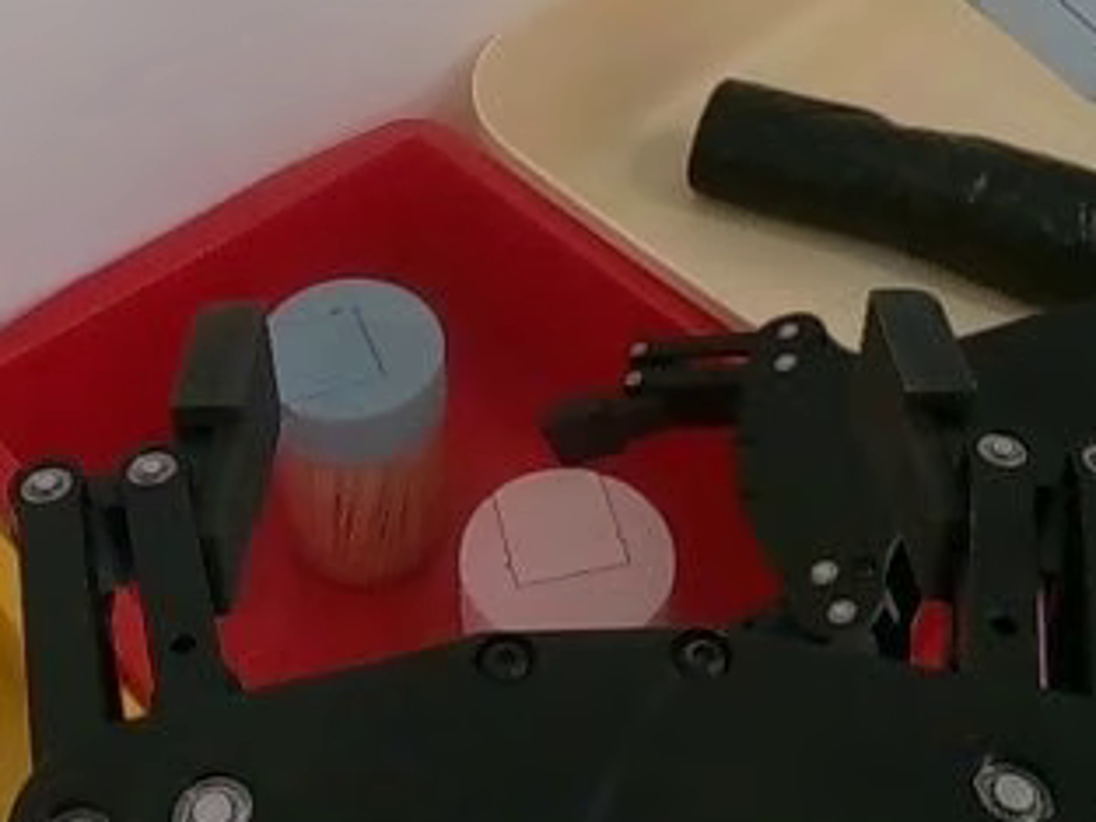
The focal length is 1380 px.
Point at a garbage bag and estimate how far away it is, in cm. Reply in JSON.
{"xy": [919, 169], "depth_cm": 50.2}
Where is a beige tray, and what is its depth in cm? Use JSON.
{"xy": [604, 64], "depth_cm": 53.3}
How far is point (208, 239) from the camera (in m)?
0.416
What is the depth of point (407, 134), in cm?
45.6
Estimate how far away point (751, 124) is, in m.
0.519
